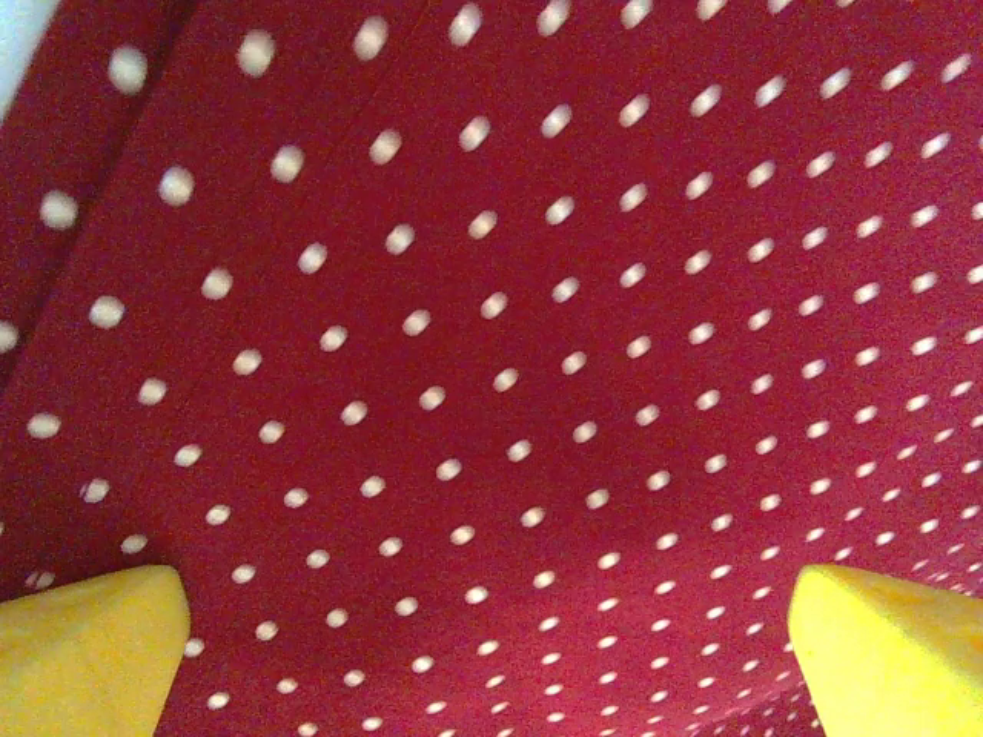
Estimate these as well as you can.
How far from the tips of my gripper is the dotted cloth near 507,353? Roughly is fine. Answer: About 4 centimetres
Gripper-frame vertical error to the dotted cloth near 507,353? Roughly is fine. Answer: 4 centimetres up
